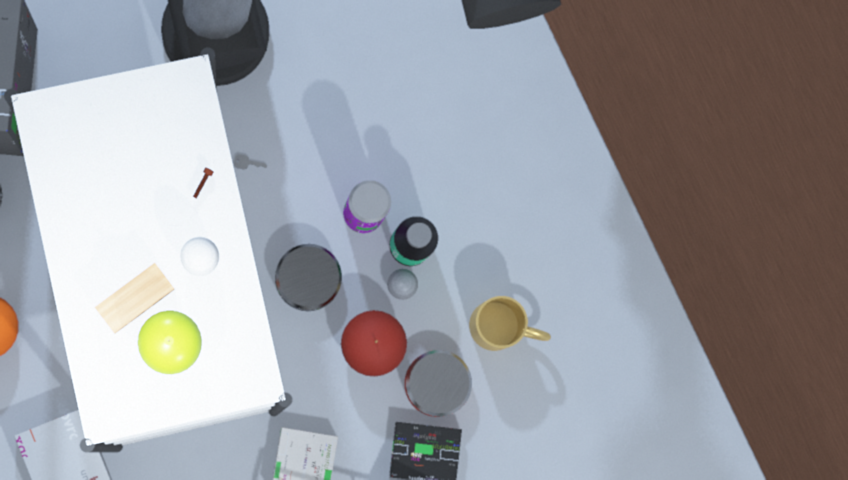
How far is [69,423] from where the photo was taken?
2.616m

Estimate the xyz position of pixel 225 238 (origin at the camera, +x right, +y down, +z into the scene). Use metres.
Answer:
(-0.203, -0.002, 2.135)

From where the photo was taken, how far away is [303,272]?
2665 mm

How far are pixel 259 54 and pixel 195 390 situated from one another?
63.6 centimetres

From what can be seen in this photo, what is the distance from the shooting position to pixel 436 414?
8.742 feet

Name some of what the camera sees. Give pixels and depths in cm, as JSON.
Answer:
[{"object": "key", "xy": [246, 162], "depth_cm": 270.5}, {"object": "block", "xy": [134, 298], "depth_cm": 209.9}]

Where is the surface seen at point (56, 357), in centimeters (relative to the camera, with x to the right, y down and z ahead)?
(-46.7, 14.9, 266.1)

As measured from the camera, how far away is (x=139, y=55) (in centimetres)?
270.9

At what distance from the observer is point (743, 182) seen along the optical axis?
365.4 centimetres

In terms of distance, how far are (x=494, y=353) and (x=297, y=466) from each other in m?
0.295

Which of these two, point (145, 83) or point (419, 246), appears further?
point (419, 246)

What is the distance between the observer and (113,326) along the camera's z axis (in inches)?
82.46

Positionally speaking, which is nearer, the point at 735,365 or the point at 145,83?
the point at 145,83

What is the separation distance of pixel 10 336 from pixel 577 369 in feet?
2.379

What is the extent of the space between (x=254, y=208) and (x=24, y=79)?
336 mm

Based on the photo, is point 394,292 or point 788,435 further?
point 788,435

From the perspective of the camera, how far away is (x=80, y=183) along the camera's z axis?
2.127 m

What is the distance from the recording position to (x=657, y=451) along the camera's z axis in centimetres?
271.9
